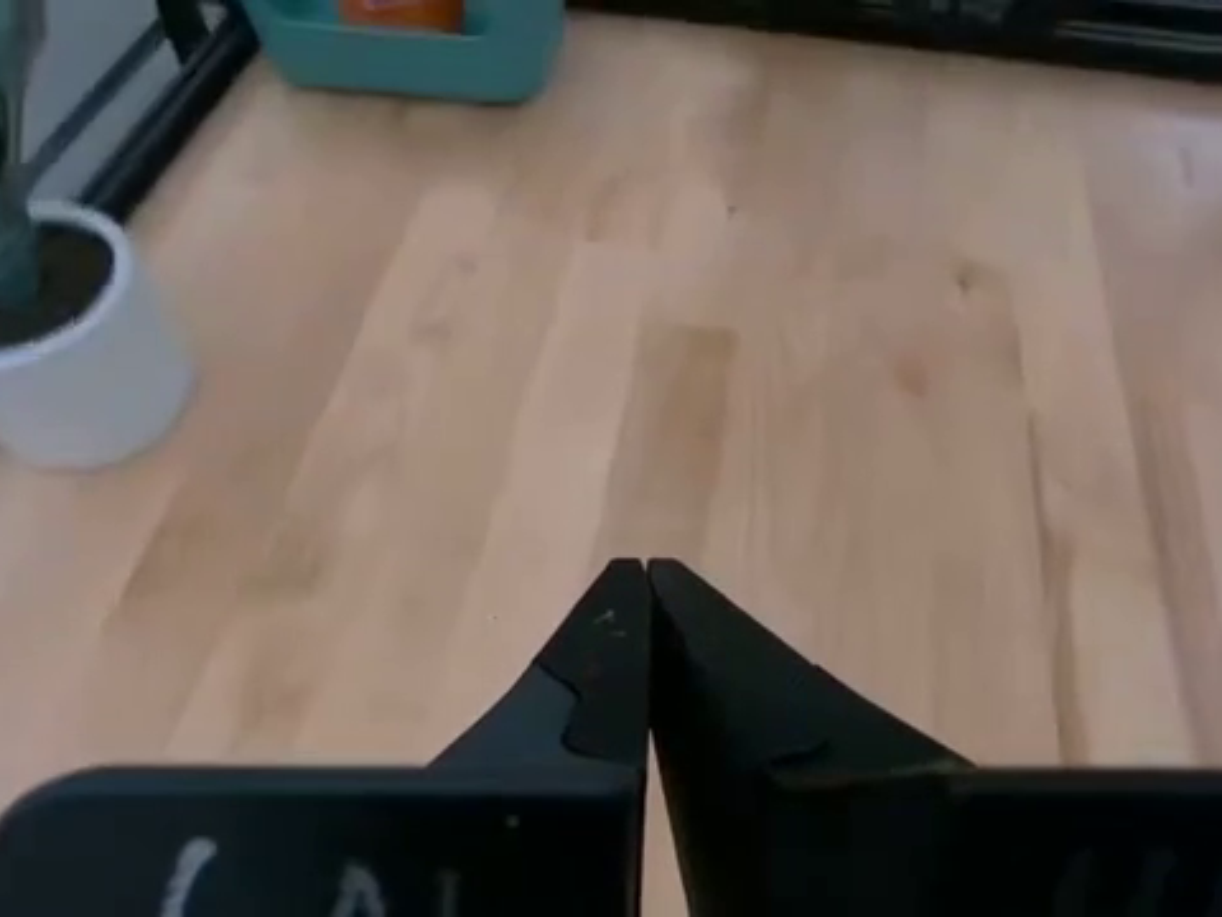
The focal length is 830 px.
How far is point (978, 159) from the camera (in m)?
0.491
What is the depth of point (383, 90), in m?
0.524
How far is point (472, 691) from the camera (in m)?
0.318
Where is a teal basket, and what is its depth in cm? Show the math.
Location: (479, 64)
Edges: (266, 50), (556, 50)
Apparent size = 556 − 266 = 290 px
Real size ≈ 18.1 cm
Distance = focal length × real size / apparent size = 830 × 18.1 / 290 = 51.8 cm
